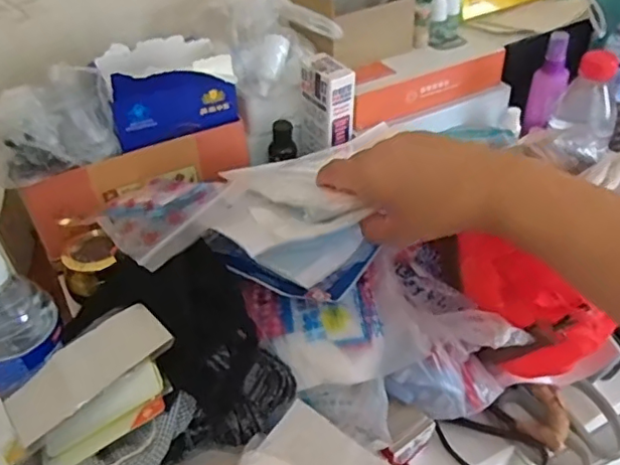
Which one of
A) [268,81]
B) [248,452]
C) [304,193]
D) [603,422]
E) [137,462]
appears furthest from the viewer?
[268,81]

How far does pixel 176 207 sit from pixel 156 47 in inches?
6.64

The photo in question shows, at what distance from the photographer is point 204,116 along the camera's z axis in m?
0.530

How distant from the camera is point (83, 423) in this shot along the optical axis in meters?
0.374

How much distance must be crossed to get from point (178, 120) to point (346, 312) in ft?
0.748

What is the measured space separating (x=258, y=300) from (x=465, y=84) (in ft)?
1.133

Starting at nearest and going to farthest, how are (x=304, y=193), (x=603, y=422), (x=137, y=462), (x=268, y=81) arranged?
1. (x=137, y=462)
2. (x=304, y=193)
3. (x=603, y=422)
4. (x=268, y=81)

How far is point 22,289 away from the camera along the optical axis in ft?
1.310

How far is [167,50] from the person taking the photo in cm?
52.6

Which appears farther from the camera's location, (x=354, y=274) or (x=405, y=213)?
(x=354, y=274)

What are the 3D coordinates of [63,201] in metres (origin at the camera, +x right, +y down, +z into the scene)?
(-0.213, -0.027, 0.504)

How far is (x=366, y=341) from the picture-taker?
44.0 cm

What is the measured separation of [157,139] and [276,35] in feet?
0.523

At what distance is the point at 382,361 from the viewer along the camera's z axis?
441mm

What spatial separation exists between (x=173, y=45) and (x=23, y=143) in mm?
160

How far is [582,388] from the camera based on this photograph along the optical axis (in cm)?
52.8

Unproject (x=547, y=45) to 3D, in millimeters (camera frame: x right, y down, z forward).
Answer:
(251, -198, 629)

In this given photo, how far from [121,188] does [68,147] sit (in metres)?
0.056

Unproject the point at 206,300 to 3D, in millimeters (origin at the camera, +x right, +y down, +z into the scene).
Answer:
(-73, 48, 413)

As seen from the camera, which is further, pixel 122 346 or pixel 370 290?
pixel 370 290

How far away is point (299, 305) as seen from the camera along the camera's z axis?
45.8 centimetres

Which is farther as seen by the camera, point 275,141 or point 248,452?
point 275,141

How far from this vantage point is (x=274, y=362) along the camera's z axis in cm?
42.1
